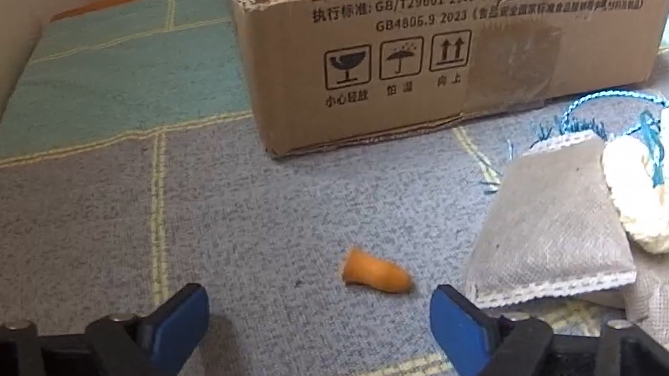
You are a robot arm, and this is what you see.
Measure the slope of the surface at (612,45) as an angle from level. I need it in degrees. about 90 degrees
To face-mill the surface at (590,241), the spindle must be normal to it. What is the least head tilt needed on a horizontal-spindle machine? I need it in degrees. about 48 degrees
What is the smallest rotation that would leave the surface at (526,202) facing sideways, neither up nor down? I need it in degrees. about 42 degrees
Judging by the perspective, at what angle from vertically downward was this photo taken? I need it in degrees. about 45 degrees
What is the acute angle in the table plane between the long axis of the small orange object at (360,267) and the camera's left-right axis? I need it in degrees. about 14 degrees
